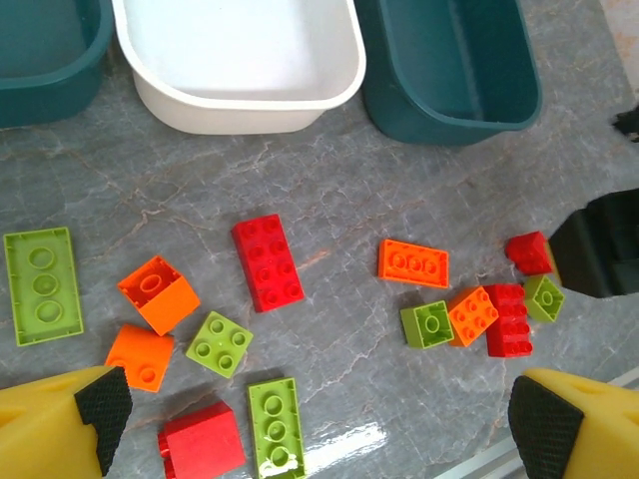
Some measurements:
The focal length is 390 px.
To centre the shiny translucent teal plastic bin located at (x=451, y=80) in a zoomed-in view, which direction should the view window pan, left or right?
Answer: right
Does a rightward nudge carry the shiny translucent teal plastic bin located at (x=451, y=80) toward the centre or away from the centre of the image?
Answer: away from the centre
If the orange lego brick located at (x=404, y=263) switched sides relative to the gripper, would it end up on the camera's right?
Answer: no
